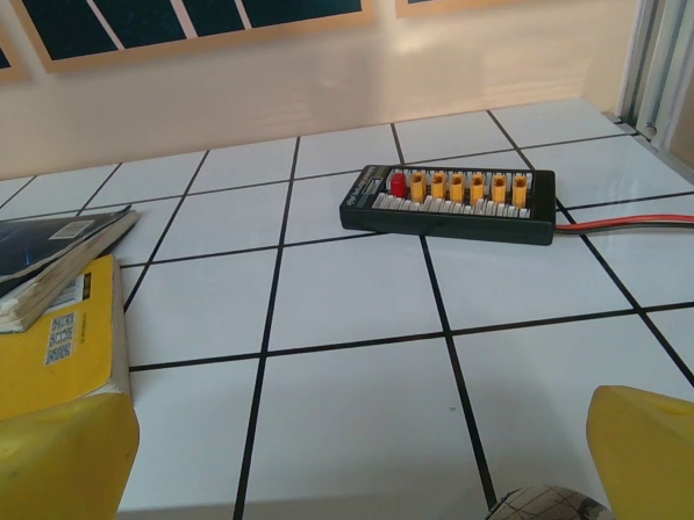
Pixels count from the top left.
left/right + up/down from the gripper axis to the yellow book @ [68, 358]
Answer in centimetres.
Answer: left: 15.3, down: 9.1
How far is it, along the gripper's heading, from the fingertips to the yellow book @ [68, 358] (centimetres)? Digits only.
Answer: 12.4
